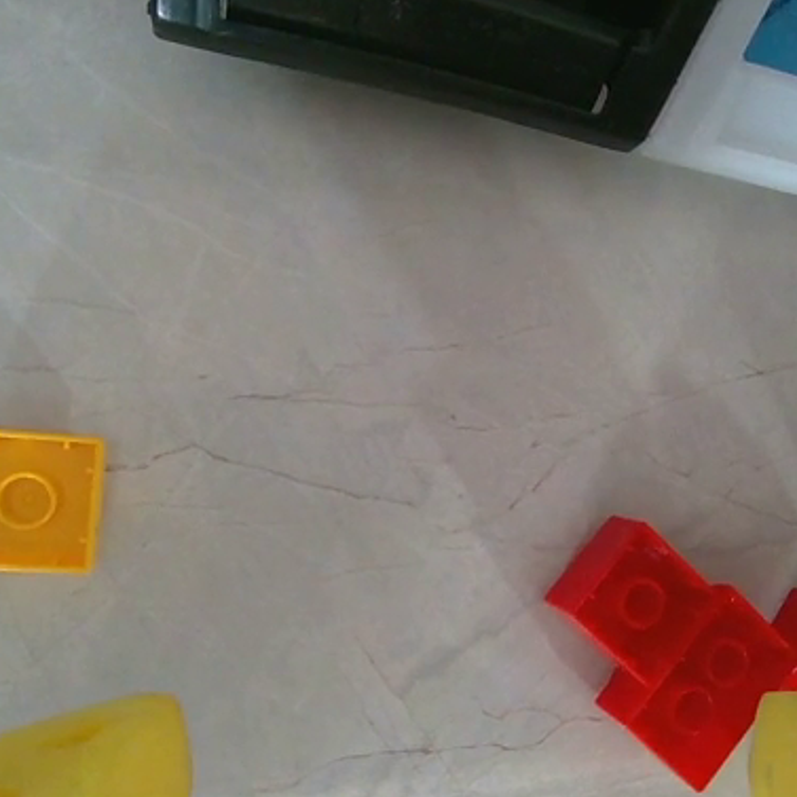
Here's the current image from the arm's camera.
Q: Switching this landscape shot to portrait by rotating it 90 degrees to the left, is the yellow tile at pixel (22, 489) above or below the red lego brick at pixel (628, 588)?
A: Below.
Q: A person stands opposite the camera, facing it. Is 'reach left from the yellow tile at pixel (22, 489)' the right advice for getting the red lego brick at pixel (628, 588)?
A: Yes.
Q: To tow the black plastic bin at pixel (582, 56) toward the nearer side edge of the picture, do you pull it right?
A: Yes.
